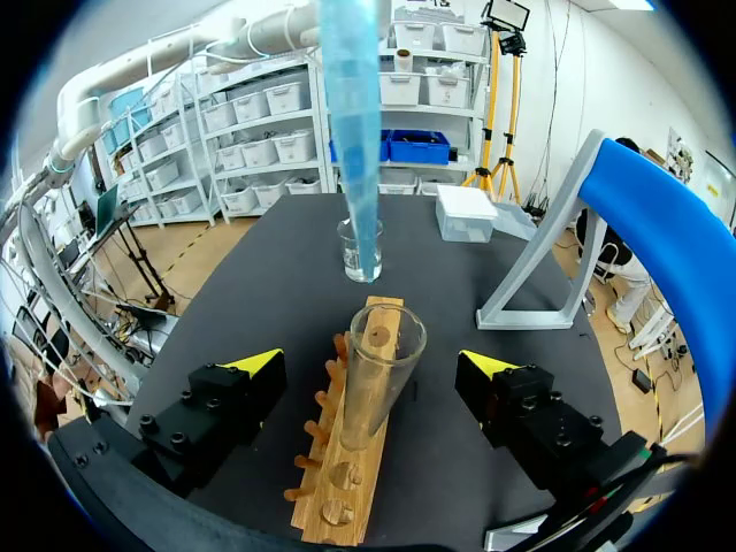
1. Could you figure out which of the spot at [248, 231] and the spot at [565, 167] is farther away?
Farther: the spot at [565, 167]
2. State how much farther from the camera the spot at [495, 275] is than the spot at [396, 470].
20.2 centimeters behind.
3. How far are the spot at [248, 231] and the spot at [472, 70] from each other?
Looks like 207.5 centimeters.
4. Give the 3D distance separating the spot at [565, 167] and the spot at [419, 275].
That's roughly 260.0 centimeters.
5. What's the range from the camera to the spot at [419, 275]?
Approximately 38.5 centimeters.
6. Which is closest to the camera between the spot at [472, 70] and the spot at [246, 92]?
The spot at [472, 70] is in front.
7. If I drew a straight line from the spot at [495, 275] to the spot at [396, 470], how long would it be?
Estimated: 32.9 centimeters.
